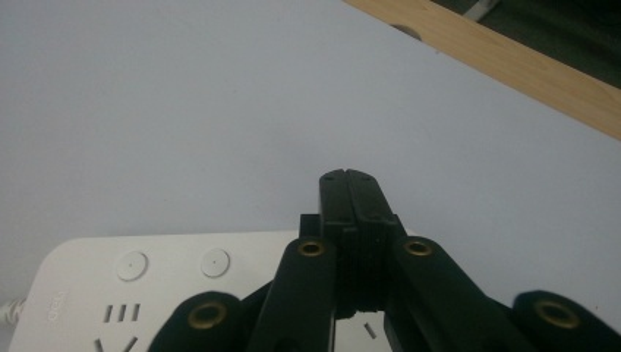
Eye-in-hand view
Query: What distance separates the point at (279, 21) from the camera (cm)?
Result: 31.3
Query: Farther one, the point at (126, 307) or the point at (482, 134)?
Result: point at (482, 134)
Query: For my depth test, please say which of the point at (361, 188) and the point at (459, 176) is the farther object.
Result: point at (459, 176)
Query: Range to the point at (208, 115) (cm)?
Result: 25.2
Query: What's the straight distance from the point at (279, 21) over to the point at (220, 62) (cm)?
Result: 7.8
